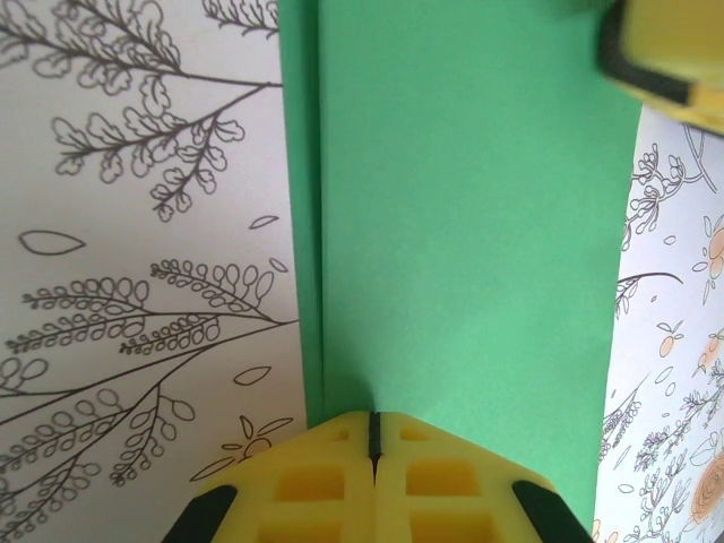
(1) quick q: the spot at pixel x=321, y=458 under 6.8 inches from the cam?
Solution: yes
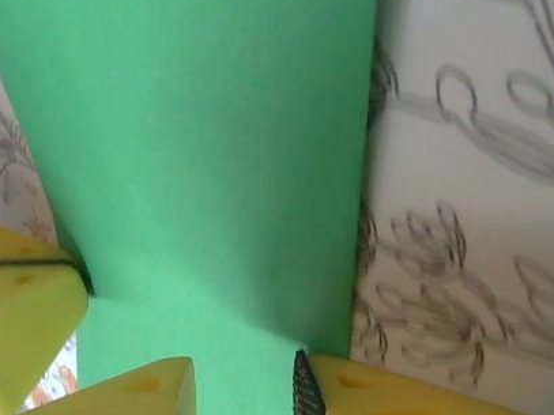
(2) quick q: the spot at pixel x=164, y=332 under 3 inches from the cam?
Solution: no
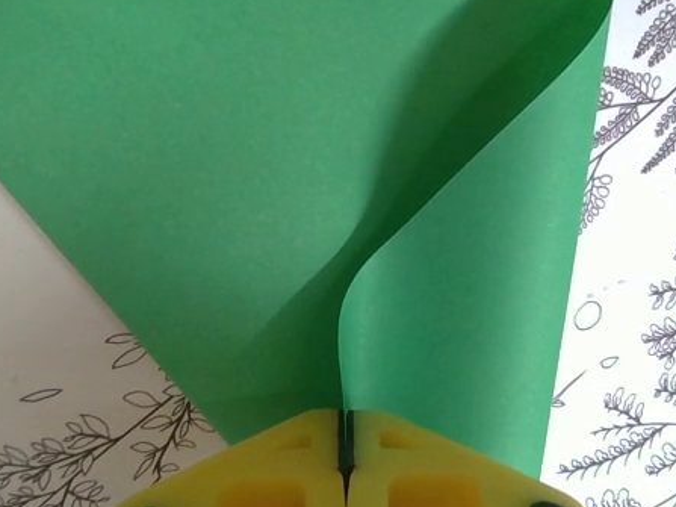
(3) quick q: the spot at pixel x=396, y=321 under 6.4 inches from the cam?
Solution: yes
